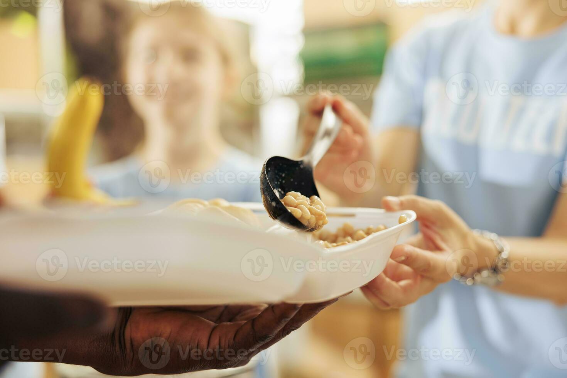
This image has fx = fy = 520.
The true width of the black ladle seen at <296, 174> is 0.071 meters.
From the lens, the black ladle seen at <296, 174> is about 0.614 meters away.
